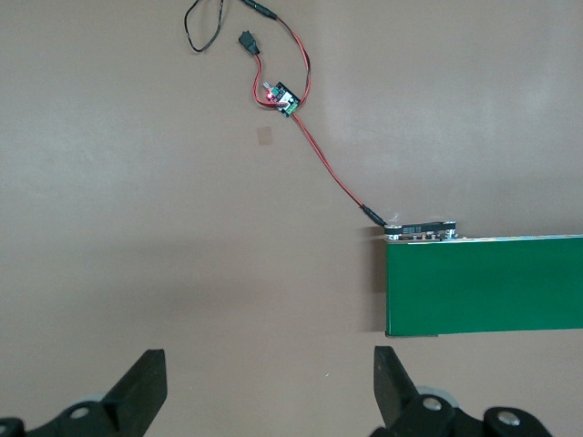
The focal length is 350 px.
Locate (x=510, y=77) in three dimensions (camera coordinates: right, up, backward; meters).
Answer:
(0.355, 0.238, -0.574)

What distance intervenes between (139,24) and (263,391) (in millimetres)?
663

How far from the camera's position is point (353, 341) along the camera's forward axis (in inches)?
24.90

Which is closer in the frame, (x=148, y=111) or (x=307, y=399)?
(x=148, y=111)

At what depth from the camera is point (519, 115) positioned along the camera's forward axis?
0.58 metres

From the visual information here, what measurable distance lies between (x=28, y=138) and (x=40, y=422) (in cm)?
51.7

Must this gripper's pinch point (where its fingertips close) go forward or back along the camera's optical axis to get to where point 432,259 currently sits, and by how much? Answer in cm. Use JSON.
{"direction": "forward", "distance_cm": 37.9}

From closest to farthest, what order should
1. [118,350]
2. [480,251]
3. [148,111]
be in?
[480,251] → [148,111] → [118,350]

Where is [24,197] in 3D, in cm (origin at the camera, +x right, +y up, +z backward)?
(-46.2, 4.3, -59.8)

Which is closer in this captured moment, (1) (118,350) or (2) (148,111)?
(2) (148,111)

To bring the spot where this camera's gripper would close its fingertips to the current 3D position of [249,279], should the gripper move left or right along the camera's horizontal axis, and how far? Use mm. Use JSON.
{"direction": "left", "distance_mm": 69}

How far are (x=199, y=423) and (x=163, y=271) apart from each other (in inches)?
11.68

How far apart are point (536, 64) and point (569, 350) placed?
0.51 m

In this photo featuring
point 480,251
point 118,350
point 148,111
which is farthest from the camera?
point 118,350

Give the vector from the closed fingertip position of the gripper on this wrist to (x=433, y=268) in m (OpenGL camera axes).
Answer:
(0.225, -0.008, -0.381)

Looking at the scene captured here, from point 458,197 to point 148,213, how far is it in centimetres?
53.2

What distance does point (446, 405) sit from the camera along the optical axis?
10.3cm

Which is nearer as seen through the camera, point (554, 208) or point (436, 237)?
point (436, 237)

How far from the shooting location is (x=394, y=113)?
1.909 ft

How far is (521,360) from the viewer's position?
63.8 centimetres

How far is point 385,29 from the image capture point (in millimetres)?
564

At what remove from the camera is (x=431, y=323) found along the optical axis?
554mm

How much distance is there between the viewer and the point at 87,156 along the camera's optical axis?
59.0 cm

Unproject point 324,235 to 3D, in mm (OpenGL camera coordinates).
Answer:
(52, -22, -608)

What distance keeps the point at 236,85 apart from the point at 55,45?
0.982 feet

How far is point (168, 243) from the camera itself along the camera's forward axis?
609 mm

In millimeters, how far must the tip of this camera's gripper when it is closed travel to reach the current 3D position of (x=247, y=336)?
493
